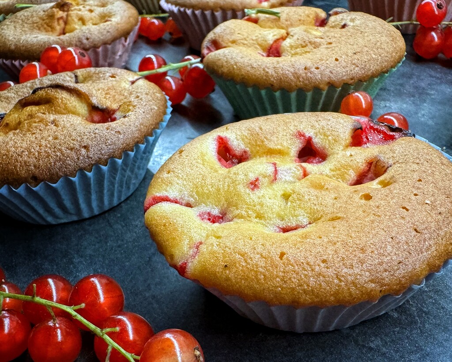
The longest measurement of the red berry at (172, 348) is around 0.013 metres.
Of the berry cluster at (175, 84) and the red berry at (172, 348), the camera is closer to the red berry.
The muffin at (299, 59) lies at roughly 0.219 metres from the camera.
The estimated depth of the green berry stem at (169, 67) from the camera is 0.235 metres.
Width-wise, the green berry stem at (169, 67) comes in at 0.002 metres.
The distance from the camera to the paper cupcake liner at (291, 99) is 0.221 metres.
